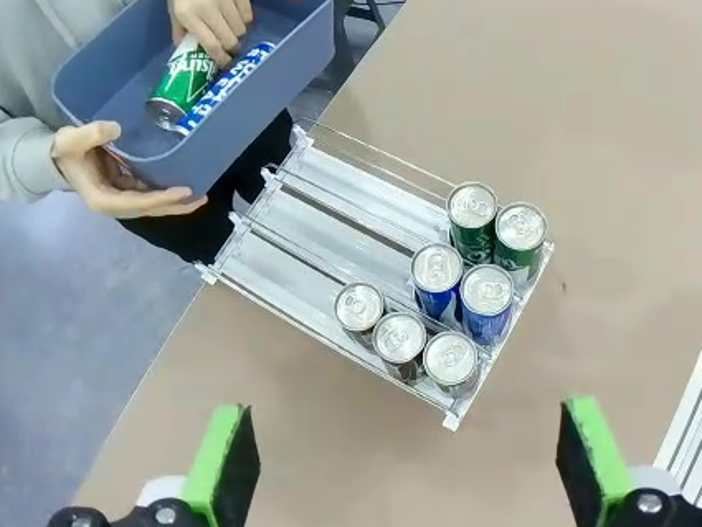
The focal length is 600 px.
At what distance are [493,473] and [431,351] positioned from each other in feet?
0.600

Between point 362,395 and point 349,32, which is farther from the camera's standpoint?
point 349,32

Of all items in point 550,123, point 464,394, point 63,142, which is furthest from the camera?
point 550,123

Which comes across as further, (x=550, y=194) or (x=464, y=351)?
(x=550, y=194)

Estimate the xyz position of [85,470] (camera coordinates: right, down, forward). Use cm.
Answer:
(-83.8, 64.6, 166.3)

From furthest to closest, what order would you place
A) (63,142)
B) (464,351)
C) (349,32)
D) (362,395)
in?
(349,32)
(362,395)
(464,351)
(63,142)

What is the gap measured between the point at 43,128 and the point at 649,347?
718 mm

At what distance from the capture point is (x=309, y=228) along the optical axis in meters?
0.768

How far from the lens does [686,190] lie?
0.685 meters

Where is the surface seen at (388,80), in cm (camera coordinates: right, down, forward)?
(5.3, -26.6, 83.5)

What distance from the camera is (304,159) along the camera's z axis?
80.7cm

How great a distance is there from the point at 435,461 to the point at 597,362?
0.218 metres

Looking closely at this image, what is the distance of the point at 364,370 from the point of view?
695 mm

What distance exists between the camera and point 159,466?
2.306 feet

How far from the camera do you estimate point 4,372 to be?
72.58 inches

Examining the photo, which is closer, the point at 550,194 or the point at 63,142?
the point at 63,142

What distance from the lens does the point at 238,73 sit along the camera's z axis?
562mm

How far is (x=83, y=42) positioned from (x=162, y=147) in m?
0.157

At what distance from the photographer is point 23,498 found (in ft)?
5.431

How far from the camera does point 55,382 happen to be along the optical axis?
1790mm

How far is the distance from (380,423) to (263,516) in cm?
18.0

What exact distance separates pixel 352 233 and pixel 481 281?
23.9 centimetres

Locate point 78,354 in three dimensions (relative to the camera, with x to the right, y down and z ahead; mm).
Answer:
(-901, 305, 1813)
